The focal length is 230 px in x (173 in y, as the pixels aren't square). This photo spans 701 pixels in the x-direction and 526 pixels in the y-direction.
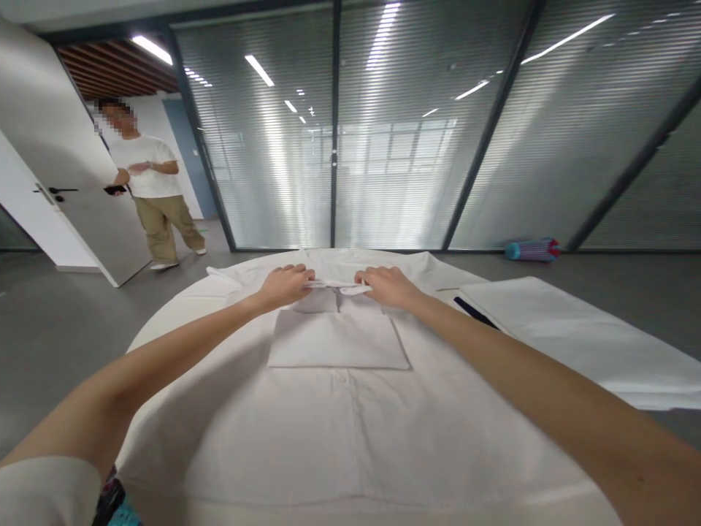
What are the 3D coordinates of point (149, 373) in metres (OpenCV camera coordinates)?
(-0.214, 0.158, 0.209)

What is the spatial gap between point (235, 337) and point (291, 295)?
0.491 feet

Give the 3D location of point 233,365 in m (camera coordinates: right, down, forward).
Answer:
(-0.189, 0.222, 0.343)

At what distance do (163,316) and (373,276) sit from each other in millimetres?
460

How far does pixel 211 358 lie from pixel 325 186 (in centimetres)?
498.6

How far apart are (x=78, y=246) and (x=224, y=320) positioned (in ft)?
8.054

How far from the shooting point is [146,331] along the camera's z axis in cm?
39.0

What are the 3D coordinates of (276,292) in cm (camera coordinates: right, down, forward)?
(-12.5, 6.5, 37.2)

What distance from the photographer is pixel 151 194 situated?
67.11 inches

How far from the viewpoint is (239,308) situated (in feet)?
1.045

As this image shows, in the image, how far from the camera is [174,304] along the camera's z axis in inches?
18.48

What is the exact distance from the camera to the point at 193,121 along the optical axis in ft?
5.060

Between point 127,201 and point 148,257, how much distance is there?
3.068 ft

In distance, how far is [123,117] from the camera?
124.3 centimetres

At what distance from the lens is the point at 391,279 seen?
0.417 metres

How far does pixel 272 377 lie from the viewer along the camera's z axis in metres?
0.330

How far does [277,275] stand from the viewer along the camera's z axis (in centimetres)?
40.5
